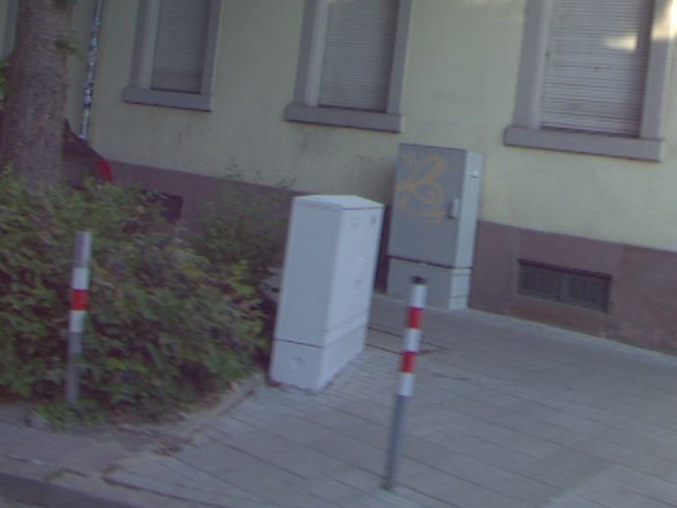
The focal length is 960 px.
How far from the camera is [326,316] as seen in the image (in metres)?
5.89

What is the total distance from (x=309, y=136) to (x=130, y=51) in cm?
313

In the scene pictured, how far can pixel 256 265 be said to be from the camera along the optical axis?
651cm

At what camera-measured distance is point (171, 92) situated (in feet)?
39.5

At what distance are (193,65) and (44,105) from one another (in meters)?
5.79

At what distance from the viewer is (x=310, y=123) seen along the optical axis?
33.9 feet

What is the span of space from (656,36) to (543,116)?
4.39ft

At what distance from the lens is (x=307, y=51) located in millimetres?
10420

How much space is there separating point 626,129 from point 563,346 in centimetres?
199

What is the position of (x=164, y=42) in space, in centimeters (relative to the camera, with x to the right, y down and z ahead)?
(-211, -251, 1203)

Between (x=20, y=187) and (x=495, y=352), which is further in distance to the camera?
(x=495, y=352)

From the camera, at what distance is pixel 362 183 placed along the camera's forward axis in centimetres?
1000

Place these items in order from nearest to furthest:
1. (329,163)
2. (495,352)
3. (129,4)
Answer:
(495,352)
(329,163)
(129,4)

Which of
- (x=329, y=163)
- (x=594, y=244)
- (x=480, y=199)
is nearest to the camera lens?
(x=594, y=244)

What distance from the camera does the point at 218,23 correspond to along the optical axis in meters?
11.2

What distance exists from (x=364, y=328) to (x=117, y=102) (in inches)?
262

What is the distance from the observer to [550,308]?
862cm

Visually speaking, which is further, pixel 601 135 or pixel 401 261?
pixel 401 261

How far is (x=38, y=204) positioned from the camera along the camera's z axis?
231 inches

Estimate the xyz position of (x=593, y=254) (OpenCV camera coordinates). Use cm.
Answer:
(227, 1, 837)

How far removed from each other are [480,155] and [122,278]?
452cm

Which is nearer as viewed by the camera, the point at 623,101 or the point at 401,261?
the point at 623,101

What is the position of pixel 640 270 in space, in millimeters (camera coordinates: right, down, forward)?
(2612, 142, 8112)
